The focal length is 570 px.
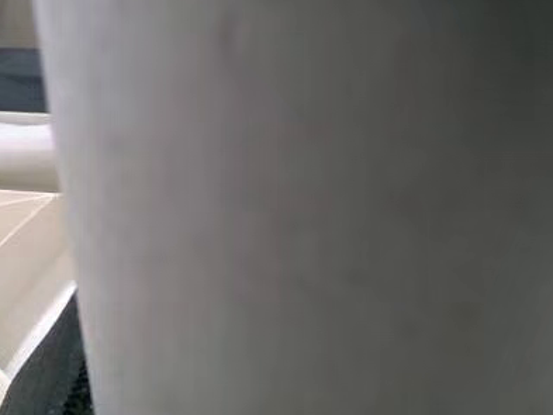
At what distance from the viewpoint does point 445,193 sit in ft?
0.15

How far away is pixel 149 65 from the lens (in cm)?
4.5

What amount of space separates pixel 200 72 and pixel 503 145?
0.95 inches

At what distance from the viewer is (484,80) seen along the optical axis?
44 mm

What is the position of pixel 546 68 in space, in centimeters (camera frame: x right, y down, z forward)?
(2.0, -1.0, 4.4)

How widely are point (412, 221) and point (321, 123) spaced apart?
0.037ft

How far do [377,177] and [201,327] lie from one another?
0.069ft

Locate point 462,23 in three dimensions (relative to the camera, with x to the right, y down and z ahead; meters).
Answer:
(0.013, -0.013, 0.042)

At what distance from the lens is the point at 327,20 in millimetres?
42

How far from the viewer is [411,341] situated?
0.05m

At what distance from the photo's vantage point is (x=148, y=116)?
1.83 inches

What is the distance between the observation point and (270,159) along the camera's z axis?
46mm

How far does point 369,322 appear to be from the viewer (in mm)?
52

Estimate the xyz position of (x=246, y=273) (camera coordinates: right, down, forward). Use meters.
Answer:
(-0.003, 0.006, 0.050)

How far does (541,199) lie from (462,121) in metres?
0.01

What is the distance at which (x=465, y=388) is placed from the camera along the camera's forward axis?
56 millimetres

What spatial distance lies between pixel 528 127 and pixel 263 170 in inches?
0.81
